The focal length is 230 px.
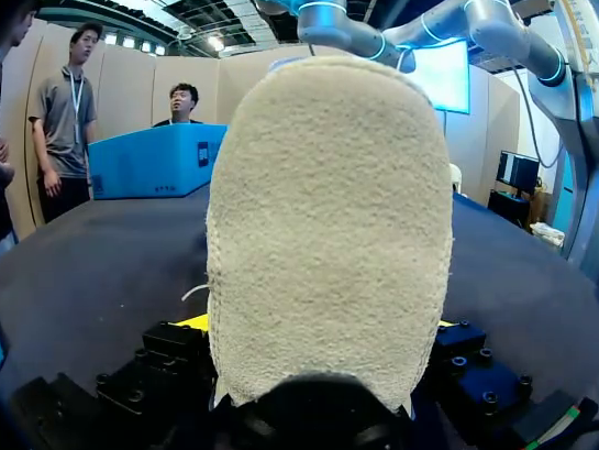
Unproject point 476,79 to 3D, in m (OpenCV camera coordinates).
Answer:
(1.803, -1.525, 1.523)

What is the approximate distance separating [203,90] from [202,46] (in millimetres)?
2850

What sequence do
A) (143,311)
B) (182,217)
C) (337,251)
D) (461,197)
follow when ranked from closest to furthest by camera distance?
(337,251) < (143,311) < (182,217) < (461,197)

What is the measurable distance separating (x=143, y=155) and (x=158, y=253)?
287 millimetres

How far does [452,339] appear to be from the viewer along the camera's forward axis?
6.1 cm

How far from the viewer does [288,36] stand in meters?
3.69

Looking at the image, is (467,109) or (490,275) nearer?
(490,275)

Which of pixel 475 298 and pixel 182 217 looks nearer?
pixel 475 298

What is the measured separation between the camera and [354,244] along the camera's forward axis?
5.1 centimetres

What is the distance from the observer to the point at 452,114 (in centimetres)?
173.1

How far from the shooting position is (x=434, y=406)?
1.98 inches

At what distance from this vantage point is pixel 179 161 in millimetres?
383

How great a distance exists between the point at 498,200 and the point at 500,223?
2.16 meters

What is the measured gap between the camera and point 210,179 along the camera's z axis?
0.53m

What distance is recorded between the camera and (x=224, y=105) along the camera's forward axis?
7.748ft

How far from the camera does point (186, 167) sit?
408 millimetres

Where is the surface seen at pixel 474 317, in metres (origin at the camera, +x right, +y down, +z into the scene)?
(0.128, 0.069, 0.126)

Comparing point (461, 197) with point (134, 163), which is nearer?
point (134, 163)

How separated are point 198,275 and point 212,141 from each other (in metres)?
0.44

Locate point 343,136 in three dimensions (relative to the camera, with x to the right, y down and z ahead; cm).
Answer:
(1.0, -2.0, 5.0)

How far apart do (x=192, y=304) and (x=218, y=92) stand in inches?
112.79

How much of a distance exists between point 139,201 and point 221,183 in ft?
1.48

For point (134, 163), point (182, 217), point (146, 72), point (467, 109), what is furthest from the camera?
point (146, 72)
